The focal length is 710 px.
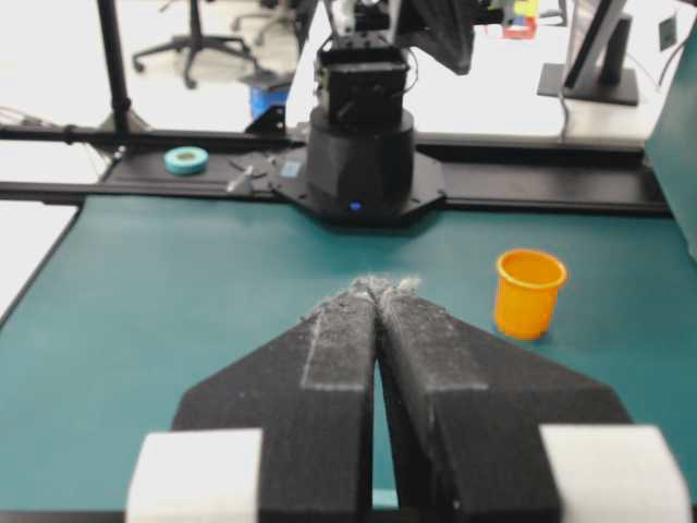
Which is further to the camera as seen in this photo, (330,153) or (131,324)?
(330,153)

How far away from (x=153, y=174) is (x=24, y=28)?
6.208 feet

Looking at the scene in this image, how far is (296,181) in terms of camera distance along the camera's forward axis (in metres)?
0.798

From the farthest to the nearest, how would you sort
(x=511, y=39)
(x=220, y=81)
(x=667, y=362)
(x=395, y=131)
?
(x=220, y=81) → (x=511, y=39) → (x=395, y=131) → (x=667, y=362)

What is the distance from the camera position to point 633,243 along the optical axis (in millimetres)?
751

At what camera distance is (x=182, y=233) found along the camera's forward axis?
722mm

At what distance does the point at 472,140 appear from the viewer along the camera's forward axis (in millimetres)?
915

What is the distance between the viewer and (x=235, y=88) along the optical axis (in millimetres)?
2277

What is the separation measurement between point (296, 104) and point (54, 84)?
1.249 m

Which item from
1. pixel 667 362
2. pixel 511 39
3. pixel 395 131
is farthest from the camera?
pixel 511 39

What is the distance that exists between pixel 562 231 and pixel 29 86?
1.667m

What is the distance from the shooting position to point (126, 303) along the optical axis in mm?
624

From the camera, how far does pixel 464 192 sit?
0.822m

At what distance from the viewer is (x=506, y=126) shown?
0.999 meters

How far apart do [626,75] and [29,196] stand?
3.195ft

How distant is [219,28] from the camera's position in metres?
2.777

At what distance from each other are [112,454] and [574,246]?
19.54 inches

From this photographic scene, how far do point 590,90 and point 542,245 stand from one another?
524 millimetres

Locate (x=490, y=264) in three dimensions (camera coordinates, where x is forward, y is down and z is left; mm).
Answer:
(704, -7, -145)

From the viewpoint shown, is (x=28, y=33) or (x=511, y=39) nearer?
(x=511, y=39)

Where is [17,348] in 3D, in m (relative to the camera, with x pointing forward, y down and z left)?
(0.569, 0.062, 0.263)

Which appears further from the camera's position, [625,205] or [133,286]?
[625,205]

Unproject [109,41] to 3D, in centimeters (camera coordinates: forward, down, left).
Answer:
(86.8, -28.1, 28.8)
